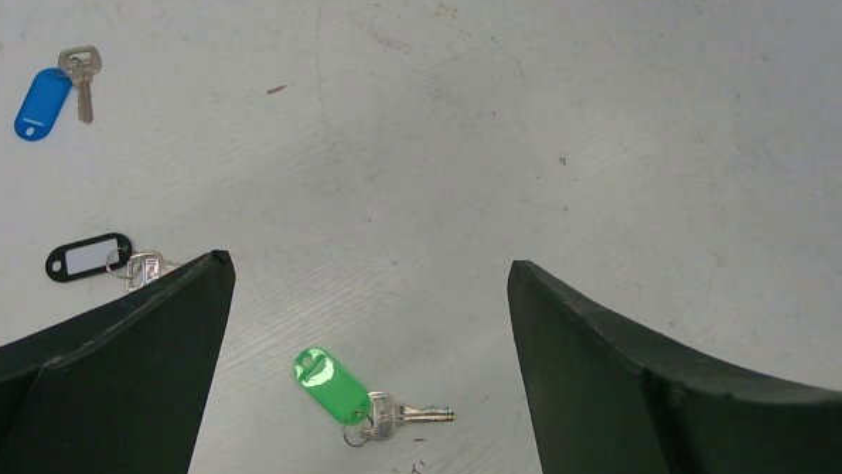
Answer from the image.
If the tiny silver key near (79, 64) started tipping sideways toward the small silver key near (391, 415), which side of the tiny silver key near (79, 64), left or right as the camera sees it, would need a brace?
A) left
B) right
B
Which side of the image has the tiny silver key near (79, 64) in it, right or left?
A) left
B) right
A
